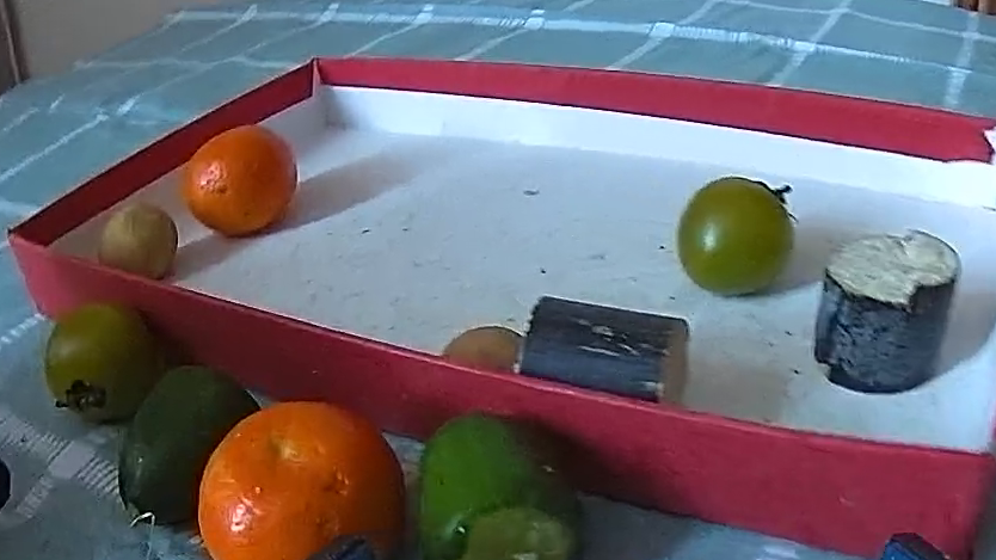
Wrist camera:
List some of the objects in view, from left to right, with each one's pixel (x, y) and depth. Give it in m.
- green tomato: [102, 361], 0.212 m
- small brown round fruit: [141, 239], 0.274 m
- orange fruit: [243, 179], 0.296 m
- small brown round fruit: [493, 348], 0.208 m
- black cylindrical chunk: [643, 356], 0.191 m
- green tomato: [736, 234], 0.253 m
- black cylindrical chunk: [885, 306], 0.211 m

